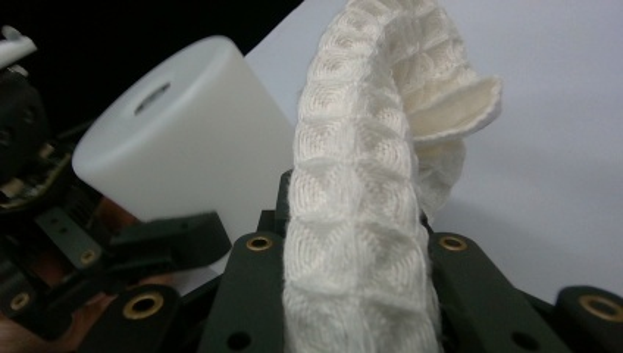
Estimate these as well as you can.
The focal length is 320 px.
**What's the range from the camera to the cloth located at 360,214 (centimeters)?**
6.2 cm.

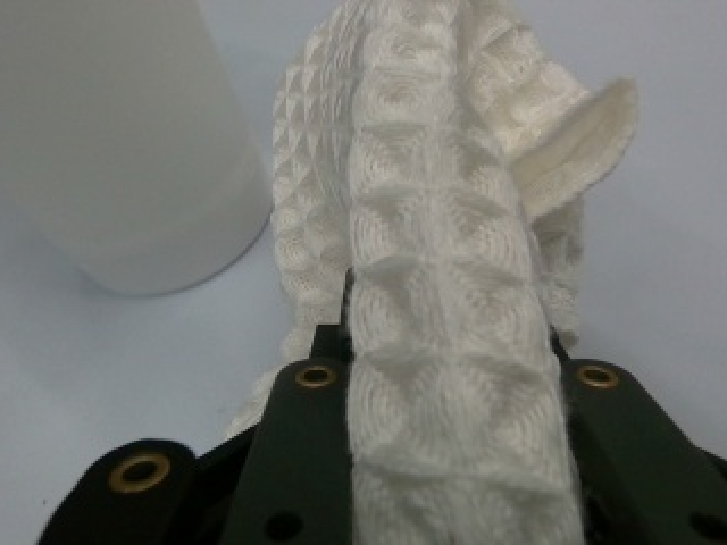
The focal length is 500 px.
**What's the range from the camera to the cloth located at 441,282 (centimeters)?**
6.9 cm.

